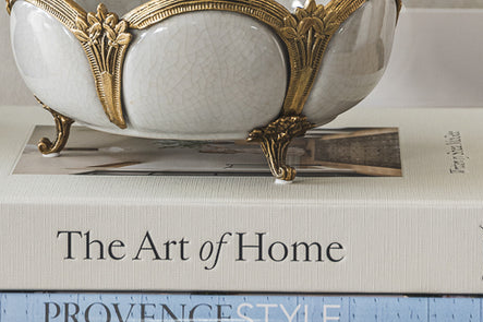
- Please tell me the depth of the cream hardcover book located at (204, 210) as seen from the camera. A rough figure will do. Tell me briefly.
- It's roughly 28 inches from the lens.
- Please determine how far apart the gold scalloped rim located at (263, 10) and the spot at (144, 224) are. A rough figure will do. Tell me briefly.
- I get 4 inches.
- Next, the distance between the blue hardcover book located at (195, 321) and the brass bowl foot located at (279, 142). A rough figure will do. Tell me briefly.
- Around 3 inches, point to point.
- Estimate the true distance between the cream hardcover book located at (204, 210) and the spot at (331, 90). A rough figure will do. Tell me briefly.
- ~3 inches
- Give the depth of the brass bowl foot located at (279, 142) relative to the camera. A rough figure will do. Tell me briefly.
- The camera is 29 inches from the brass bowl foot located at (279, 142).
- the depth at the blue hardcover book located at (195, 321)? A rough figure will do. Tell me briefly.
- 28 inches from the camera.
